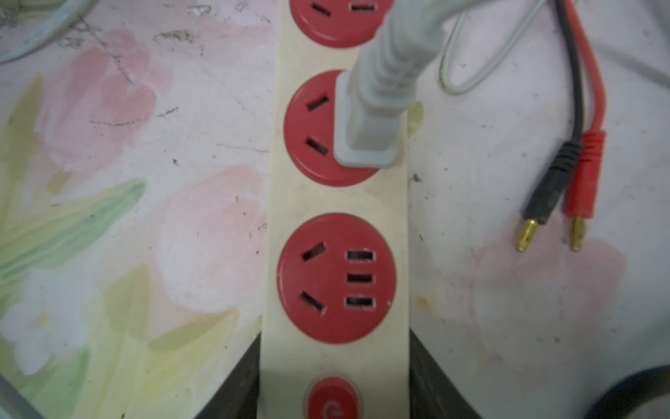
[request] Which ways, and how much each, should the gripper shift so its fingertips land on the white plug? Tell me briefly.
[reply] Move the gripper 0.4 inches right, 3.4 inches up and 0.0 inches back.
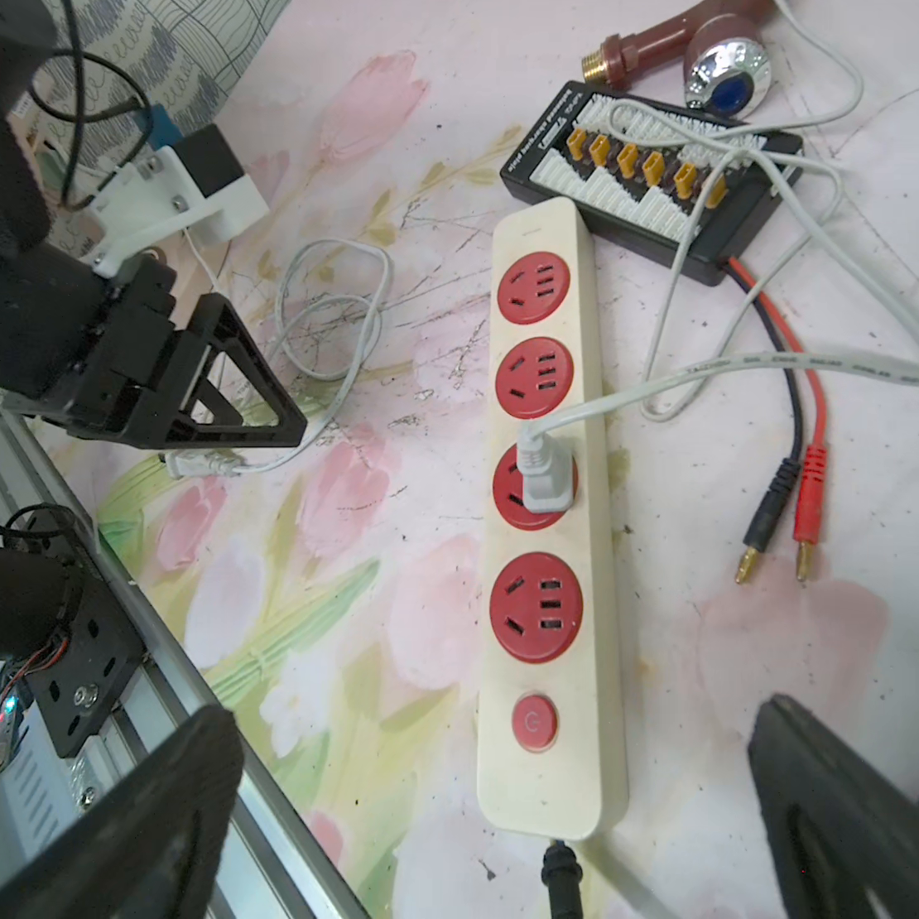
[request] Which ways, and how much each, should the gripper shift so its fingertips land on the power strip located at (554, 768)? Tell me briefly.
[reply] Move the gripper 0.8 inches right, 3.7 inches down and 2.1 inches forward.
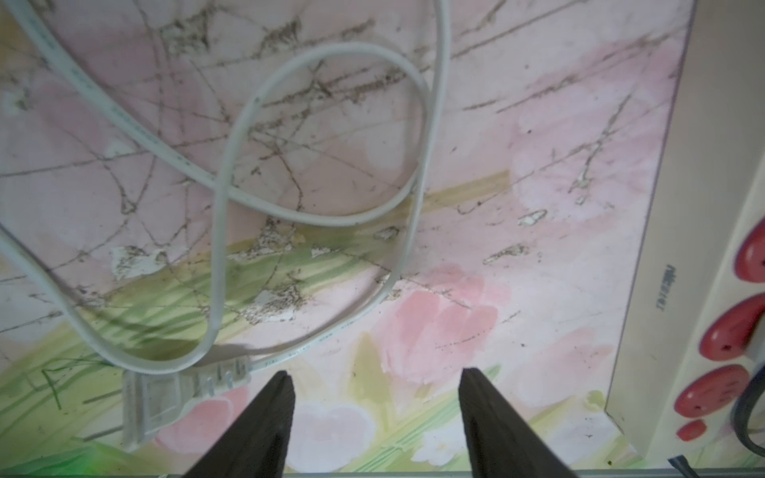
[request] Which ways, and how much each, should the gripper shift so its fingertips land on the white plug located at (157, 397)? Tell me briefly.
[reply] Move the gripper 3.4 inches left, 0.6 inches down and 0.2 inches forward.
